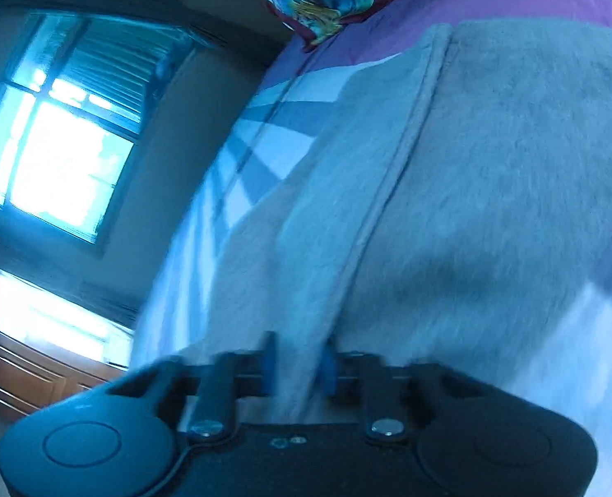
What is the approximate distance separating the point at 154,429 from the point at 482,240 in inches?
4.44

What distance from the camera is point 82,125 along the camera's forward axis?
166.4cm

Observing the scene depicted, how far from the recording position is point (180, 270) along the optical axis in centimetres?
63.5

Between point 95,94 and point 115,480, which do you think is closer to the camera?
point 115,480

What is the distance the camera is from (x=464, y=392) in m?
0.068

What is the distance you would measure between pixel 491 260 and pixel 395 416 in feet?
0.215

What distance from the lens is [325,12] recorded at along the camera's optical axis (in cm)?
46.4

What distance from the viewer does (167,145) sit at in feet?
5.509

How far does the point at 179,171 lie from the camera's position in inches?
68.50

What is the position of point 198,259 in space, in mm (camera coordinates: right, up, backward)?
(-185, -17, -505)

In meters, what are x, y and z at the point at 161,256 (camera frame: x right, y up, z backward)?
(-0.953, -0.040, -1.861)

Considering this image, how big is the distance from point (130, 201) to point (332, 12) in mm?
1736

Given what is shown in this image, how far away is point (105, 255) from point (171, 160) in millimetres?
794

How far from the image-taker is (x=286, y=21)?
0.591 metres

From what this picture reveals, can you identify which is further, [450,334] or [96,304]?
[96,304]

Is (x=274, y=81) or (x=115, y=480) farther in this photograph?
(x=274, y=81)

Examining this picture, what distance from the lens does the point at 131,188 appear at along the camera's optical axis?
1.706 metres

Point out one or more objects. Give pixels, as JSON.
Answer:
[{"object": "pants", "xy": [492, 174]}, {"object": "bed cover", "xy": [290, 124]}]
